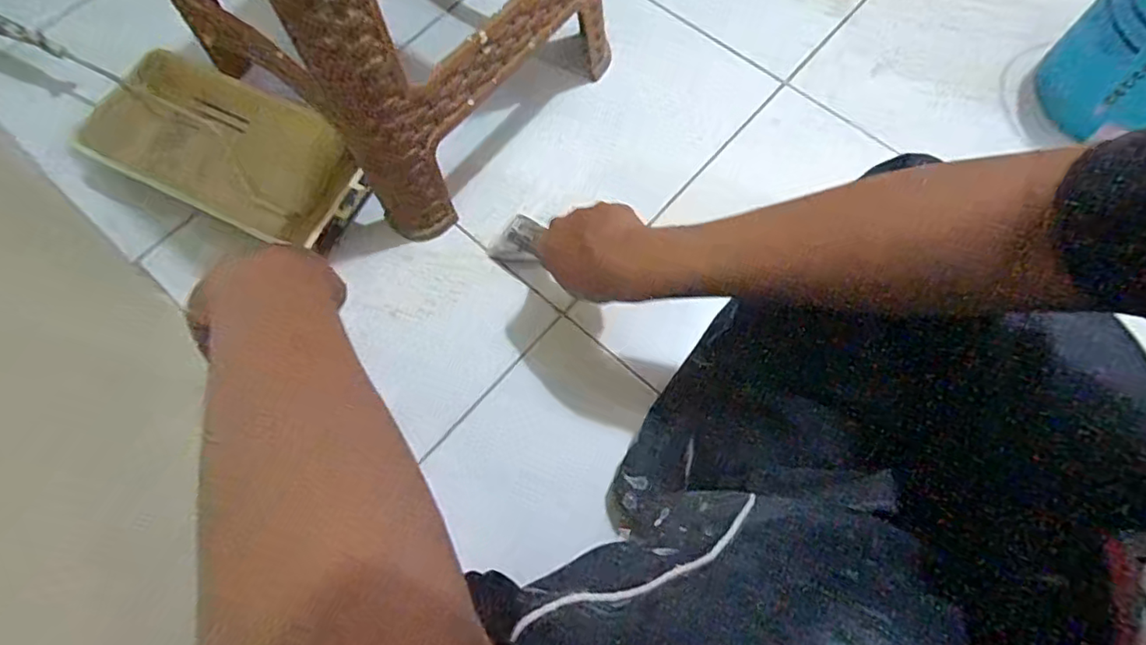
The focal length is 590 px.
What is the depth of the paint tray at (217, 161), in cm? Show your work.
Opposite edges: (106, 94), (354, 213)
Real size ≈ 31.1 cm
Size in the image = sqrt((354 - 106)^2 + (213 - 94)^2) = 275 px
Depth = focal length * real size / size in the image = 590 * 31.1 / 275 = 66.7 cm
